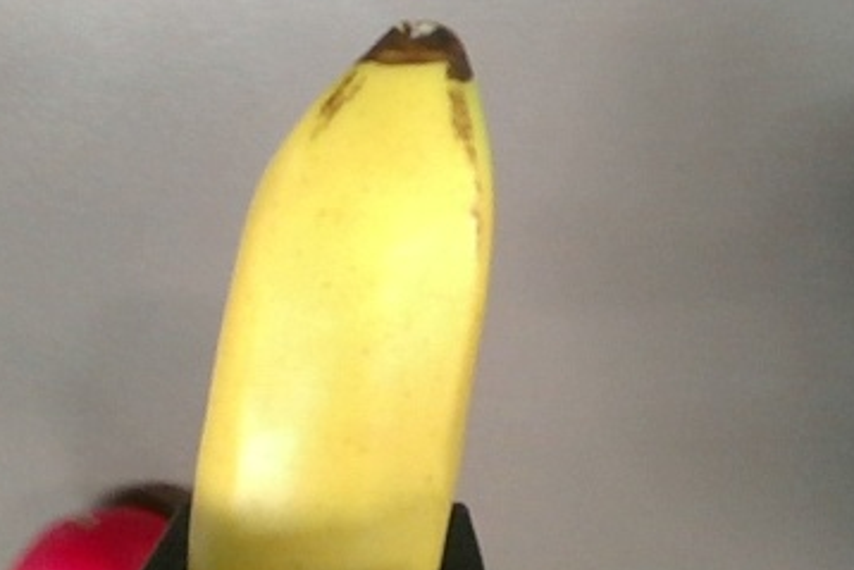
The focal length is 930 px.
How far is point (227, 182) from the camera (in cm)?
32.0
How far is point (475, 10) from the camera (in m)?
0.282
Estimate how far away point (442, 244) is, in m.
0.122
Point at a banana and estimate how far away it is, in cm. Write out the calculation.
Pixel: (356, 304)
Opposite edges: (209, 393), (464, 433)
Apparent span = sqrt((464 - 209)^2 + (433 - 393)^2) = 258 px
Physical span ≈ 3.6 cm
Depth = focal length * physical span / apparent span = 930 * 3.6 / 258 = 13.0 cm
